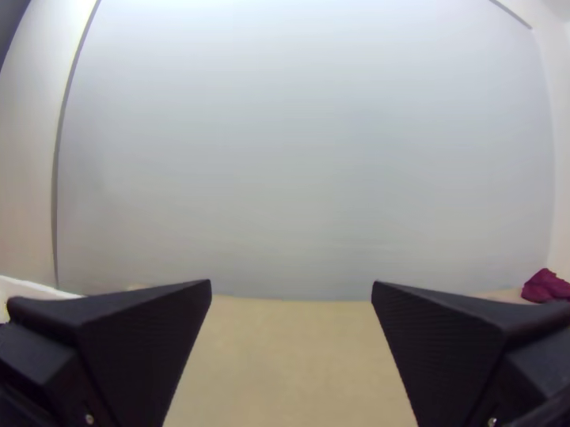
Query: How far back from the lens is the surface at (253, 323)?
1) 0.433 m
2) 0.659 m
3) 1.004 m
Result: 1
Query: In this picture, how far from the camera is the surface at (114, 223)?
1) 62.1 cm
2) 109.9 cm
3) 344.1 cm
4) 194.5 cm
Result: 1
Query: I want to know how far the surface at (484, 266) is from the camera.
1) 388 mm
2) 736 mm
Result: 2
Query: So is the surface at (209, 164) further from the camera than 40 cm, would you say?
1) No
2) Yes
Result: 2
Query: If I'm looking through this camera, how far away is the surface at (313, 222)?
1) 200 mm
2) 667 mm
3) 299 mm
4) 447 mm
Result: 2
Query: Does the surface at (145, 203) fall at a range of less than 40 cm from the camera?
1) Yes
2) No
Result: 2
